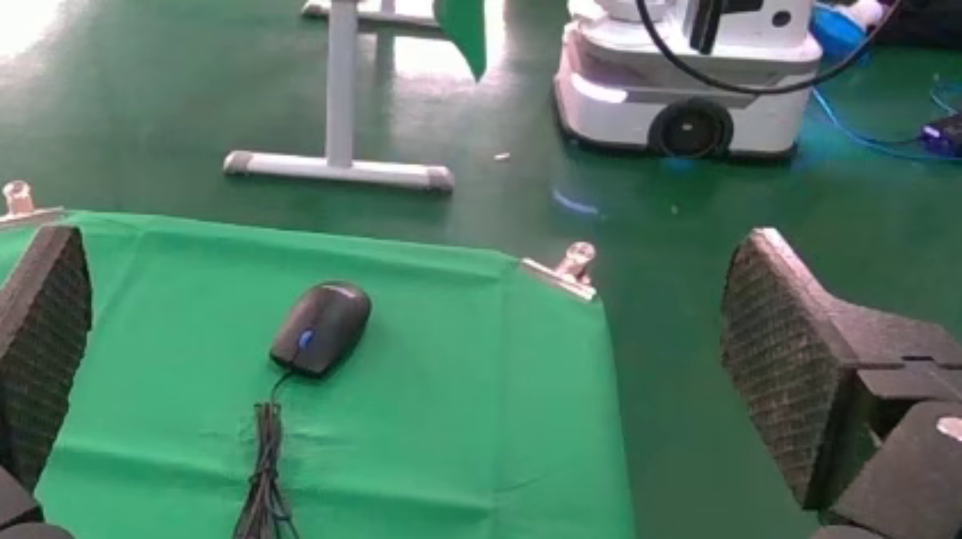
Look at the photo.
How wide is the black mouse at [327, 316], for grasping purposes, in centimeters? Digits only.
6.0

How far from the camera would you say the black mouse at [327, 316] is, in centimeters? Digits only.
81.9

